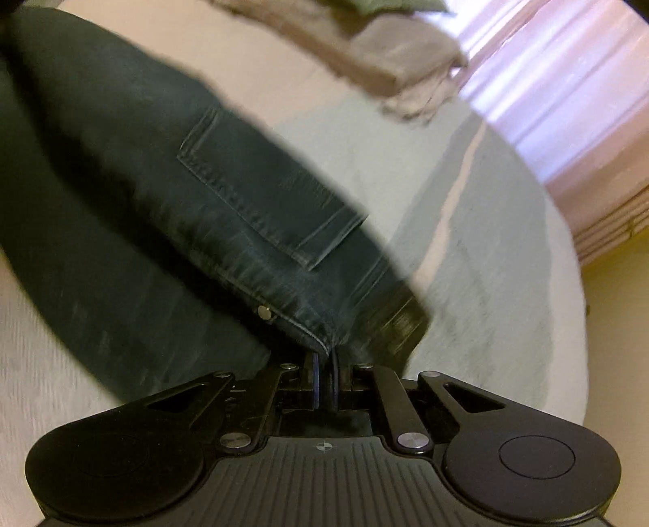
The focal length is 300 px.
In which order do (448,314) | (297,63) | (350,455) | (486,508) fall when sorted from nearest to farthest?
(486,508) → (350,455) → (448,314) → (297,63)

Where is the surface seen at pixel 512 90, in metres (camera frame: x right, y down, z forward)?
(0.975, -0.959, 1.046)

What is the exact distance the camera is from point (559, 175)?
118.5 cm

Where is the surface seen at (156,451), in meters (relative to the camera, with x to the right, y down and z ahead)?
(-0.033, 0.035, 0.051)

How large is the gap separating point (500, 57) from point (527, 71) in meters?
0.15

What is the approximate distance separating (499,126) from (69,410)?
1.78m

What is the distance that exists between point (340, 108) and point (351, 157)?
136mm

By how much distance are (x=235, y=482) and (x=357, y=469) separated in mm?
24

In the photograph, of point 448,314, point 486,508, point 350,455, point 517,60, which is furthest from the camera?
point 517,60

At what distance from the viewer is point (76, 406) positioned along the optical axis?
0.16m

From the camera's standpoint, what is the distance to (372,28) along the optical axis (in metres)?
0.46

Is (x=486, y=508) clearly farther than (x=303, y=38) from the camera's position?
No

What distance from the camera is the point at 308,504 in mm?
42

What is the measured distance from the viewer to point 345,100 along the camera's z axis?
475 millimetres

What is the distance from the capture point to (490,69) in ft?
3.39

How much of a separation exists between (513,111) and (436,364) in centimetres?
153.0

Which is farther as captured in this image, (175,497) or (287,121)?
(287,121)

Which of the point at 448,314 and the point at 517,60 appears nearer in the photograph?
the point at 448,314

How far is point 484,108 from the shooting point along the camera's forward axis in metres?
1.19

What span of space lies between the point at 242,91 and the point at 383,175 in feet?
0.78

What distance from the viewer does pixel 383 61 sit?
0.47 meters

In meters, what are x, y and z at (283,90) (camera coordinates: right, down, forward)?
(-0.051, -0.302, 0.405)

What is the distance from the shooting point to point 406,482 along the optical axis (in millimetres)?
46
